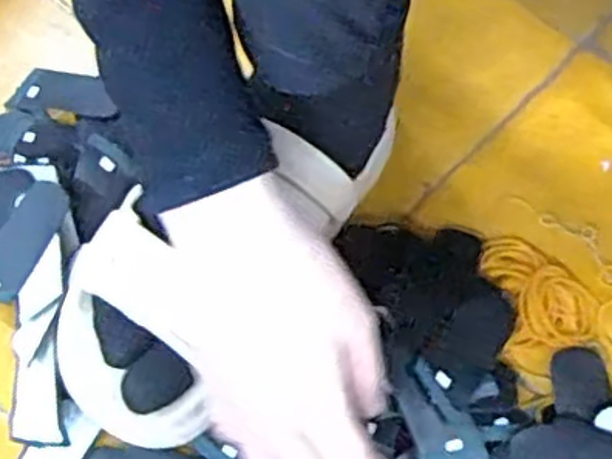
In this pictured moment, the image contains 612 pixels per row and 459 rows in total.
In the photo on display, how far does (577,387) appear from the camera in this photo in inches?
18.12

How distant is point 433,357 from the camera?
1.450 ft

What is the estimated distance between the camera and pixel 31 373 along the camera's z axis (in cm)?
45.3

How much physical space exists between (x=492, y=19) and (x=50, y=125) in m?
0.29

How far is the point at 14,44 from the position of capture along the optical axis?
56.2cm

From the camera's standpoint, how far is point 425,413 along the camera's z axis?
434mm

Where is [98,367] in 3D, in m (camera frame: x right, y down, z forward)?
(-0.106, 0.070, 0.441)

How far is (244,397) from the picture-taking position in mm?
382

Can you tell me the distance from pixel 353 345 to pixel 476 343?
0.11 metres

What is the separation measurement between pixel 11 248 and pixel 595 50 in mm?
374

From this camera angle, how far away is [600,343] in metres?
0.47

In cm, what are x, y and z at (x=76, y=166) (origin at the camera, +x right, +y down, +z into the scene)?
(-13.2, -3.6, 50.1)

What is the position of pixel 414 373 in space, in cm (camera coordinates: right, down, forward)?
(5.3, 7.1, 43.5)

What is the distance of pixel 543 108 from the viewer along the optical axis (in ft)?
1.79

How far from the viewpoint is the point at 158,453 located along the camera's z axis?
0.44m
